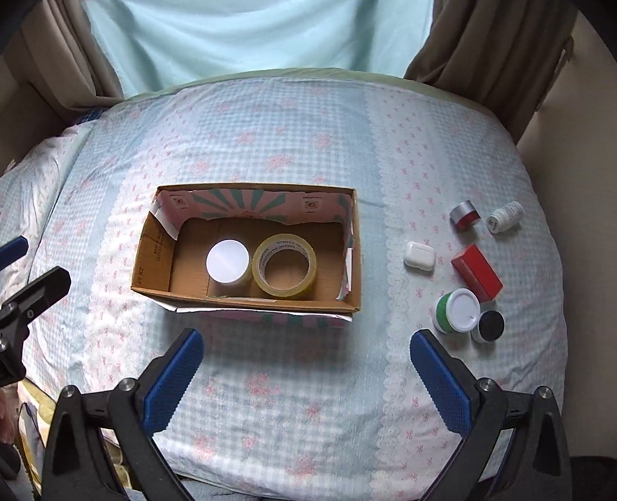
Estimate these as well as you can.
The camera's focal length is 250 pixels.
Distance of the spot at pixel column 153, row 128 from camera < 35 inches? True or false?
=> True.
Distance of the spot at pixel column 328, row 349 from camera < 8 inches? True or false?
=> False.
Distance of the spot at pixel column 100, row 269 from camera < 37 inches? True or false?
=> True.
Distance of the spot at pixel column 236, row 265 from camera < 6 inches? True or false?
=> False.
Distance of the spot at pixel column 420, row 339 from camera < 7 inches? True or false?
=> True.
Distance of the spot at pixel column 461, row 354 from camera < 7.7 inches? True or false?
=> False.
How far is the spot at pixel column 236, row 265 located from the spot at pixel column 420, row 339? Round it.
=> About 12 inches.
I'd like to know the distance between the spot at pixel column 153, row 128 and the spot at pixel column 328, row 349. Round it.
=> About 28 inches.
